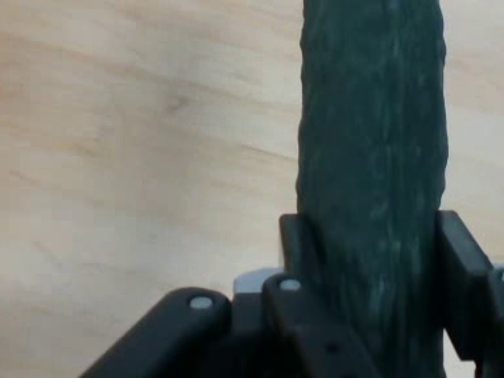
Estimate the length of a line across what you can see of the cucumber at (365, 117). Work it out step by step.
True span ≈ 3.3 cm
Opposite edges: (302, 117), (444, 118)
Apparent span = sqrt((444 - 302)^2 + (118 - 117)^2) = 142 px
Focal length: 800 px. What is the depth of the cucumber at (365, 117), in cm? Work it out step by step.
Distance = focal length * true span / apparent span = 800 * 3.3 / 142 = 18.6 cm
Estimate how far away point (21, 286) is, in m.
0.35
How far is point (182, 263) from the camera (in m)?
0.36
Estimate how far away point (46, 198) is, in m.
0.36
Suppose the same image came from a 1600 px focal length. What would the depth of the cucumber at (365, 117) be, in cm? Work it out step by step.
Distance = focal length * true span / apparent span = 1600 * 3.3 / 142 = 37.2 cm
